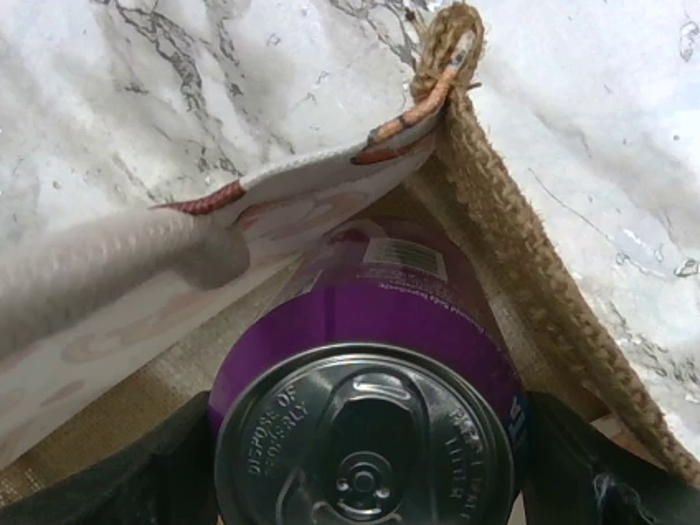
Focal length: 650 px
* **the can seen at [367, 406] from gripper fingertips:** 0.036 metres.
